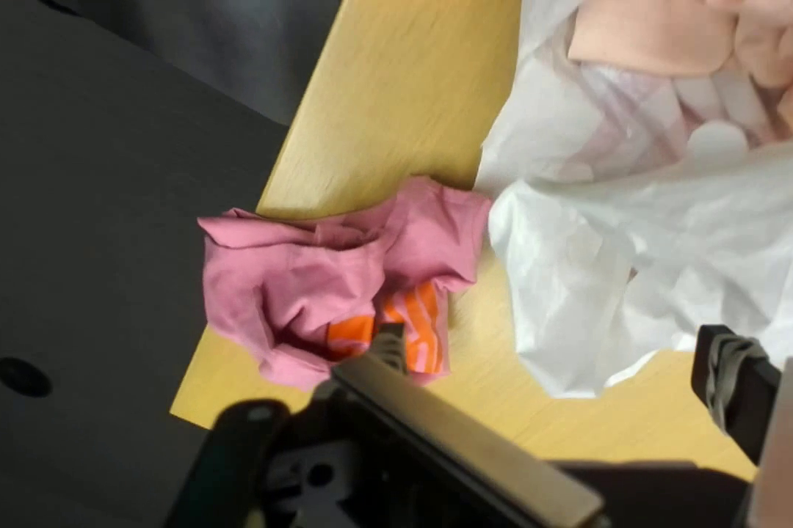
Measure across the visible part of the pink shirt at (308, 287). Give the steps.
True size ≈ 21.6 cm
Edges: (205, 296), (475, 274)
Apparent size = √((475 − 205)² + (296 − 274)²) = 271 px
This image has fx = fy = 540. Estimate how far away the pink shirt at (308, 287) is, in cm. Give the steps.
Depth = focal length × true size / apparent size = 540 × 21.6 / 271 = 43.0 cm
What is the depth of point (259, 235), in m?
0.409
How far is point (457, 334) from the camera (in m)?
0.475
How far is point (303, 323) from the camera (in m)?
0.405
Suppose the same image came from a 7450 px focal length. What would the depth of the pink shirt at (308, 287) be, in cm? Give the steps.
Depth = focal length × true size / apparent size = 7450 × 21.6 / 271 = 593.8 cm
